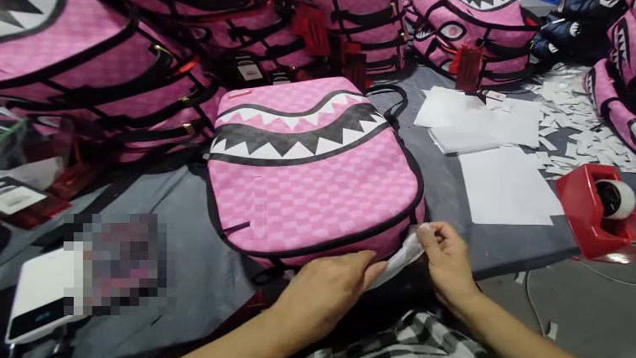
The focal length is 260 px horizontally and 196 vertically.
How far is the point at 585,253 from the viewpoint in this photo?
13.79 inches

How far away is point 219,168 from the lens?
45.6 cm

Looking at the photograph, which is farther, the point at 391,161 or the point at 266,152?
the point at 266,152

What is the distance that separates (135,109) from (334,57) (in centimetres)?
53.3

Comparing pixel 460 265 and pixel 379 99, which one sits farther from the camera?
pixel 379 99

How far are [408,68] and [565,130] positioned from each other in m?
0.575

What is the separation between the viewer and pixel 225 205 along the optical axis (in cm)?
43.0

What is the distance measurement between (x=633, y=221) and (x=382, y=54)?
2.736 feet

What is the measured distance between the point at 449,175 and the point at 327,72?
617 mm

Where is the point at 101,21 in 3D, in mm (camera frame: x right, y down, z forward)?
(-412, -419, 616)

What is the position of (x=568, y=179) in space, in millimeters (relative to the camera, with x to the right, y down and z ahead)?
(507, 10, 426)

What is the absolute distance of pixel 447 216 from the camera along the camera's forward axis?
0.455 m

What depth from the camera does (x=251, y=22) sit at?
69.2 centimetres

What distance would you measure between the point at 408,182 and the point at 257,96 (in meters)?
0.372

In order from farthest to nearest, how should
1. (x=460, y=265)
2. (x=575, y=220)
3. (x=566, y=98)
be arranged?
(x=566, y=98)
(x=575, y=220)
(x=460, y=265)

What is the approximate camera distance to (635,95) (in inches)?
16.52

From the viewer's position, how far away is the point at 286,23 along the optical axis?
0.730 m

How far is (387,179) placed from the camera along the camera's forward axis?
39.5 cm

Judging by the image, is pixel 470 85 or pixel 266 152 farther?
pixel 470 85

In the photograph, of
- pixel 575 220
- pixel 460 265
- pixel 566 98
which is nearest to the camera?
pixel 460 265

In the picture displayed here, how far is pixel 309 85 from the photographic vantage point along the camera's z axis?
1.768 ft

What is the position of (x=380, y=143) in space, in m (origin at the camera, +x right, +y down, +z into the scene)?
(0.103, -0.078, 0.428)

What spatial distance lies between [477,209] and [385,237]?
227mm
